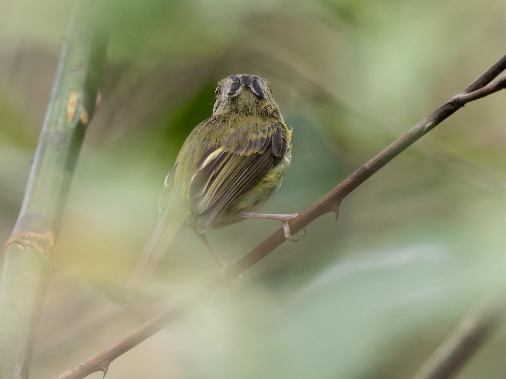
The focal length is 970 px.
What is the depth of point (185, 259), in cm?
33.8
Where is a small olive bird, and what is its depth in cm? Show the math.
Location: (222, 170)
Edge pixels: (134, 293), (272, 95)
Span in the image = √((272 − 134)² + (293 − 95)²) = 241 px
True span ≈ 8.6 cm
Distance = focal length × true span ÷ span in the image = 970 × 8.6 ÷ 241 = 34.6 cm
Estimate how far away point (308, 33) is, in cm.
38.8
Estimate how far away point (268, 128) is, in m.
0.359
